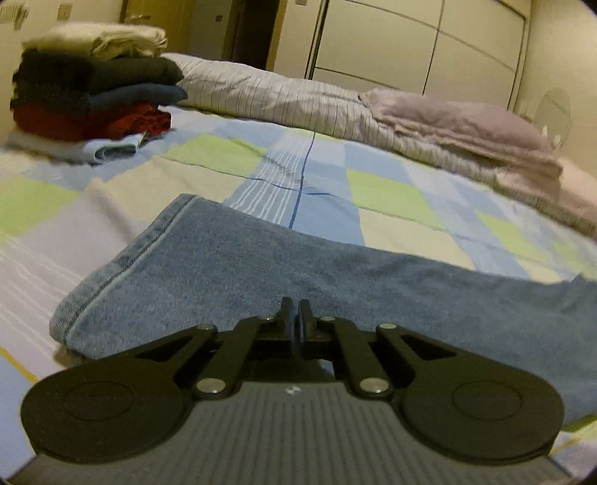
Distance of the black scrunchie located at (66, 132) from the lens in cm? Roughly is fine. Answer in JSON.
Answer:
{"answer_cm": null}
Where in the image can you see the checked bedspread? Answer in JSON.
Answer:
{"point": [209, 153]}
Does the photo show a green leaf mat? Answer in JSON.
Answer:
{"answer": false}
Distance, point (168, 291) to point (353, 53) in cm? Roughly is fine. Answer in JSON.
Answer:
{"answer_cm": 205}
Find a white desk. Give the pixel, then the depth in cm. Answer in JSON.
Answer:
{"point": null, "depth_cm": null}
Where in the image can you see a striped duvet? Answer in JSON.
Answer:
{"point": [284, 97]}
